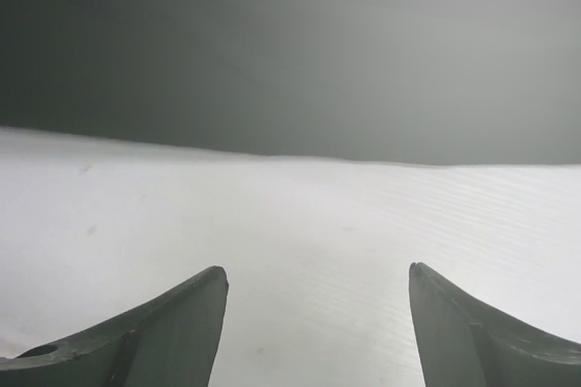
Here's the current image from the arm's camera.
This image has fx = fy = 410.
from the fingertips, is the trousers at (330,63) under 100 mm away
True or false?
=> false
